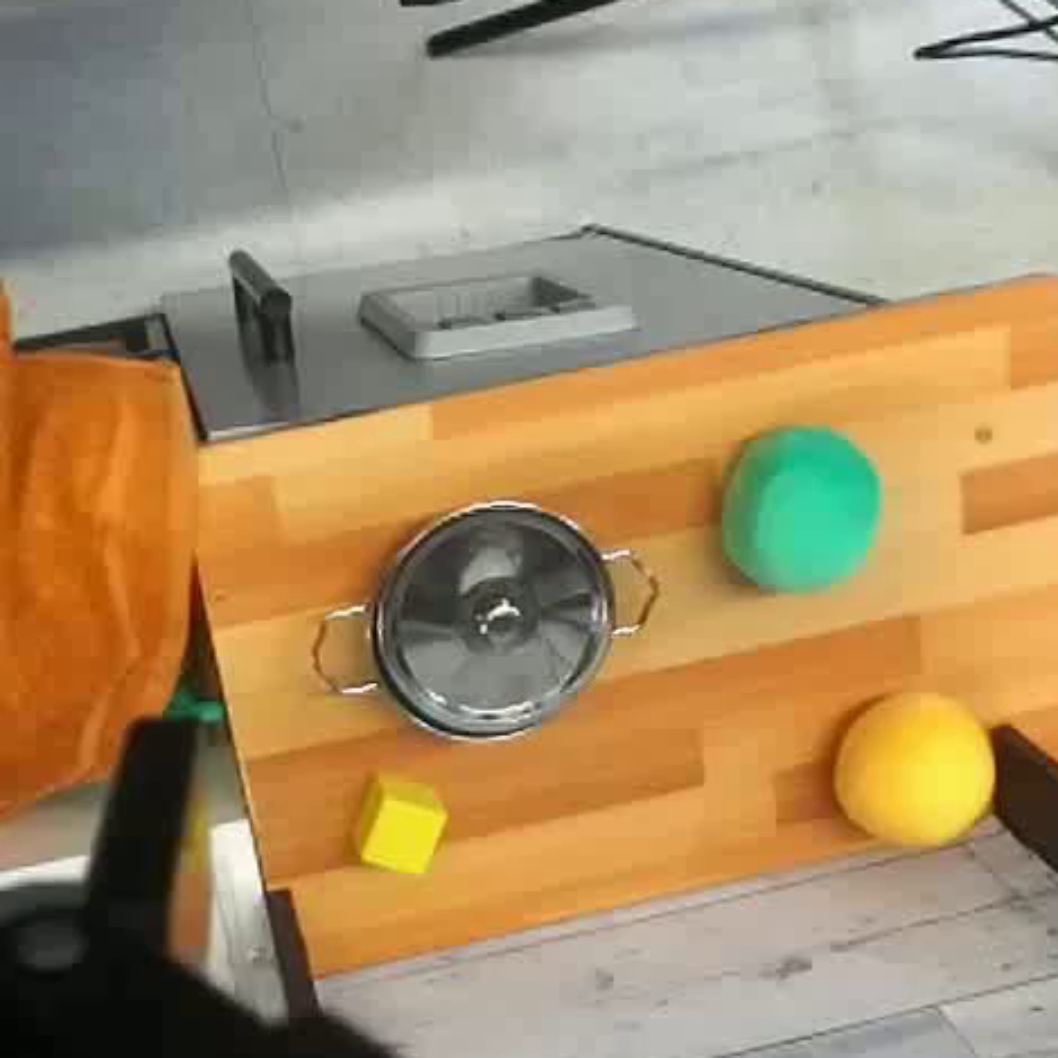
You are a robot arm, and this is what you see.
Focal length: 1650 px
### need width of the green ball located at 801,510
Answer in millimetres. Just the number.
66

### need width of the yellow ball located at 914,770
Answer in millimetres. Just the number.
69

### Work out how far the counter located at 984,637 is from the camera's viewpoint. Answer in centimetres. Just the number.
74.0

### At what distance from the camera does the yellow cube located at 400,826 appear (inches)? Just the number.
27.7

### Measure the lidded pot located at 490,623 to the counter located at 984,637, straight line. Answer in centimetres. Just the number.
23.2

